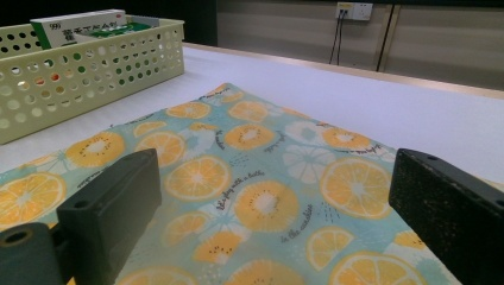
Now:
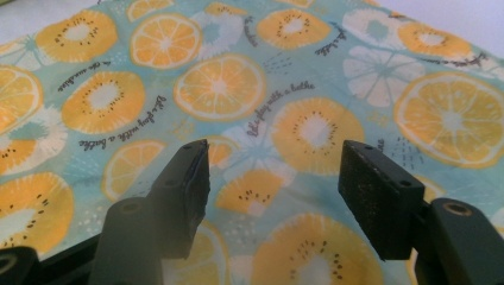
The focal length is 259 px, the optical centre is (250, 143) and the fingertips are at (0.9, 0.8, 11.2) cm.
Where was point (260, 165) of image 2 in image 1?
[225, 228]
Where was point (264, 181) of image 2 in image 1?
[228, 239]
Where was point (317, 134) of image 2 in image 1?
[267, 205]
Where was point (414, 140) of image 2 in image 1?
[333, 203]
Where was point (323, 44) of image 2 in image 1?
[269, 145]
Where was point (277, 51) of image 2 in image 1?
[238, 152]
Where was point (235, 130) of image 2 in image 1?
[208, 206]
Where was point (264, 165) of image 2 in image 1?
[228, 228]
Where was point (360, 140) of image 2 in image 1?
[296, 206]
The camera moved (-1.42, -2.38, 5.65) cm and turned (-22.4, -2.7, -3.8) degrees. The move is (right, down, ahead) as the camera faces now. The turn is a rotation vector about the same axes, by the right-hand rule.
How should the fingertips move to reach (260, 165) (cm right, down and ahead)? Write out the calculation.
Same point in image 1: (225, 228)
Lens distortion: small
With the camera's turn undone = (225, 228) rotated by (22.4, 2.7, 3.8) degrees = (236, 122)
Disparity in y = 122 − 165 = -43 px
Pixels from centre = 122 − 143 = -21 px
Depth = (focal length × move down − pixels from centre × move ahead) ÷ disparity = (259 × (-2.38) − (-21) × 5.65) ÷ (-43) = (-616.42 − (-118.65)) ÷ (-43) = -497.77 ÷ (-43) = 11.6 cm
Right of the camera = (x − centre x) × depth ÷ focal length = (260 − 250) × 11.6 ÷ 259 = 0.4 cm
Down from the camera = (y − centre y) × depth ÷ focal length = (165 − 143) × 11.6 ÷ 259 = 1.0 cm
From the fingertips = (right, down, depth) − fingertips = (0.4, 1.0, 11.6) − (0.9, 0.8, 11.2) = (-0.5, 0.2, 0.4) cm
Between the fingers? yes
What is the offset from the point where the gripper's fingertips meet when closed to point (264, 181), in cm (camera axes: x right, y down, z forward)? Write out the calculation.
Same point in image 1: (228, 239)
Lens distortion: small
With the camera's turn undone = (228, 239) rotated by (22.4, 2.7, 3.8) degrees = (239, 132)
Disparity in y = 132 − 181 = -49 px
Pixels from centre = 132 − 143 = -11 px
Depth = (focal length × move down − pixels from centre × move ahead) ÷ disparity = (259 × (-2.38) − (-11) × 5.65) ÷ (-49) = (-616.42 − (-62.15)) ÷ (-49) = -554.27 ÷ (-49) = 11.3 cm
Right of the camera = (x − centre x) × depth ÷ focal length = (264 − 250) × 11.3 ÷ 259 = 0.6 cm
Down from the camera = (y − centre y) × depth ÷ focal length = (181 − 143) × 11.3 ÷ 259 = 1.7 cm
From the fingertips = (right, down, depth) − fingertips = (0.6, 1.7, 11.3) − (0.9, 0.8, 11.2) = (-0.3, 0.9, 0.1) cm
Between the fingers? yes
